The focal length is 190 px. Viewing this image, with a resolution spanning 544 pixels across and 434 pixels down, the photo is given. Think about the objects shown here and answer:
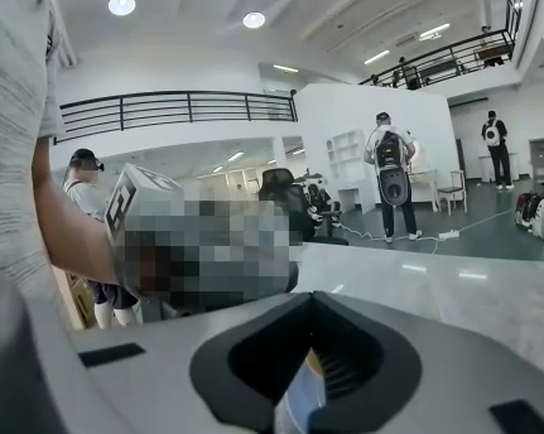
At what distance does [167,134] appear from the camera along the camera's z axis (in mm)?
3722

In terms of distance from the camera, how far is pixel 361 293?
427 mm

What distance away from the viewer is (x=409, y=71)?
3427 mm

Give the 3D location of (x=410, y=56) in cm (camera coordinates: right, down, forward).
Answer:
(476.3, -591.5, 428.7)

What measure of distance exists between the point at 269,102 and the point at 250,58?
1.50m

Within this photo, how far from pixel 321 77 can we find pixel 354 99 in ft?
12.33

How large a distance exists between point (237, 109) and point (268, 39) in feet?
9.15

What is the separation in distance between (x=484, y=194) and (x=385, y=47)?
640.5 centimetres

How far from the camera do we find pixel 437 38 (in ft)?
10.60

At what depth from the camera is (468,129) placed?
9.738 feet

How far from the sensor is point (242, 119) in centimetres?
448.6

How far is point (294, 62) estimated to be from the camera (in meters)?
5.17

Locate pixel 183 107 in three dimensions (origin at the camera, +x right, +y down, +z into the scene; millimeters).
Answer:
(-2067, -2353, 3820)

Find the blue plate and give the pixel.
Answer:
(295,400)

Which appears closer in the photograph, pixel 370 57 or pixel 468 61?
pixel 468 61

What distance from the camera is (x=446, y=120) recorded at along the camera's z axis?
2.18 metres

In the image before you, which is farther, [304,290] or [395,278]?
[304,290]

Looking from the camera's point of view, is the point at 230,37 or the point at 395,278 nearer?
the point at 395,278
